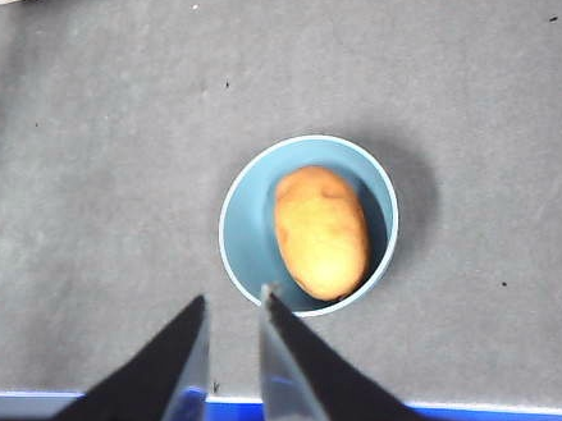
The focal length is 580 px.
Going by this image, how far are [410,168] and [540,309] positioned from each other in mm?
122

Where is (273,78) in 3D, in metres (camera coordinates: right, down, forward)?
(-0.006, -0.110, 0.479)

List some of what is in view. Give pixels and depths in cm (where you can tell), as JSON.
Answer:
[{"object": "blue bowl", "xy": [251, 237], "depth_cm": 41.1}, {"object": "blue strip", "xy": [461, 419]}, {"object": "potato", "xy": [320, 232], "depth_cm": 35.8}]

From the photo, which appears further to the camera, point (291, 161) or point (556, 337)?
point (291, 161)

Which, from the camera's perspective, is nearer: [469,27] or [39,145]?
[469,27]

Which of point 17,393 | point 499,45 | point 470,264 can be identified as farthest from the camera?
point 17,393

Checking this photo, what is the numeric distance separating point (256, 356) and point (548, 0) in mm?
322

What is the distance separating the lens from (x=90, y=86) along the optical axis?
554 millimetres

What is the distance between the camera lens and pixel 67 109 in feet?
1.825

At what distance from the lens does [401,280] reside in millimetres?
395

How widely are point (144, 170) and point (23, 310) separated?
0.166 meters

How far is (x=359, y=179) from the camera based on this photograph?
1.294 ft

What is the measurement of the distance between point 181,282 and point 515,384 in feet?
0.800

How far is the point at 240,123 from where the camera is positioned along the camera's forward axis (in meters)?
0.479

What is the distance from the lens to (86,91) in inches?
21.82

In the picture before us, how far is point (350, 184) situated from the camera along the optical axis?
15.48 inches

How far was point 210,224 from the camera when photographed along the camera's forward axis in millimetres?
463

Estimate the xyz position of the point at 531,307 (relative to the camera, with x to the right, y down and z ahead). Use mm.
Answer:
(151, 59, 363)
